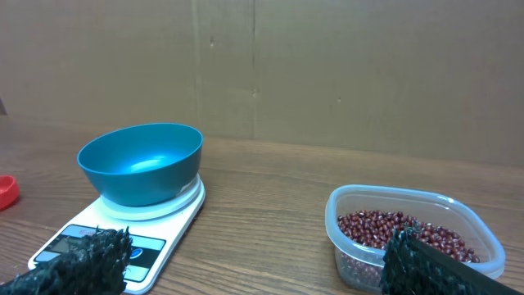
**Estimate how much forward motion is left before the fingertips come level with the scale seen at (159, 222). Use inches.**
7.9

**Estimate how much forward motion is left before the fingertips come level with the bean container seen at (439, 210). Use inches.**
7.1

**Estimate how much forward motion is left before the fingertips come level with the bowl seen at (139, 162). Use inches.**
12.5

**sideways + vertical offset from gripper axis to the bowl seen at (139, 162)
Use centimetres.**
left by 20.2, down by 13.7

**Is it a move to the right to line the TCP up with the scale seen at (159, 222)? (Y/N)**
N

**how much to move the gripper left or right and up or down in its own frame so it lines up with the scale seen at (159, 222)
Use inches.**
left by 5.2, down by 6.4

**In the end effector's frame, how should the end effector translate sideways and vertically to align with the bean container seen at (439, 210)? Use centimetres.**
right by 21.0, down by 12.6

